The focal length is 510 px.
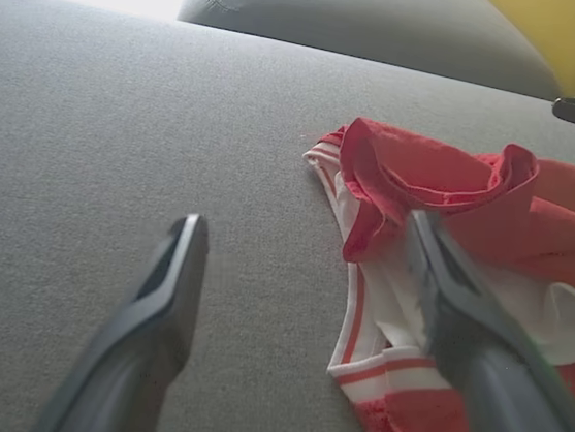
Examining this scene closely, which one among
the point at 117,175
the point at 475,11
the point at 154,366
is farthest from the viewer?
the point at 475,11

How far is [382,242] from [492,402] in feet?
0.57

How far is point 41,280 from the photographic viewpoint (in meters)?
0.21

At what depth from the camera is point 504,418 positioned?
0.07 m

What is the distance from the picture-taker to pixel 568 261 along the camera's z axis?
0.24 meters

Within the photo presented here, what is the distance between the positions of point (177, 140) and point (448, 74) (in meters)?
0.50

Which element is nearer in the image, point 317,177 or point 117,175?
point 117,175

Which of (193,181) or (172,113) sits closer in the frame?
(193,181)

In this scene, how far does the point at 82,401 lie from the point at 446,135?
35.2 cm

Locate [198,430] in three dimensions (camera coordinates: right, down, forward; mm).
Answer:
(-32, 78, 188)

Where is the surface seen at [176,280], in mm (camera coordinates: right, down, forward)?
(-19, 11, 88)

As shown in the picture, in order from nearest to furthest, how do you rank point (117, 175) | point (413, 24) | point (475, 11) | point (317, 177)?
point (117, 175)
point (317, 177)
point (413, 24)
point (475, 11)

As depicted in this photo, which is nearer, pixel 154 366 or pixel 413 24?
pixel 154 366

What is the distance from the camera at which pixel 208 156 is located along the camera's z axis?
0.959 ft

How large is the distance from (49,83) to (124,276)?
164 millimetres

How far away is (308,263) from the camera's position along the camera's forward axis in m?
0.25

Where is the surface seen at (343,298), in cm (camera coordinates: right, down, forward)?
(2.7, 3.9, 24.1)

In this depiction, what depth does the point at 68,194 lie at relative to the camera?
0.25m

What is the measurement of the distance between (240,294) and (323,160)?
0.11m

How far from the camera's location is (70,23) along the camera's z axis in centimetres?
39.6

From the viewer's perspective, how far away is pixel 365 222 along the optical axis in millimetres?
235

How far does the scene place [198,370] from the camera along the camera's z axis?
0.20 metres

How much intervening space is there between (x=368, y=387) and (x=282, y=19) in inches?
20.83
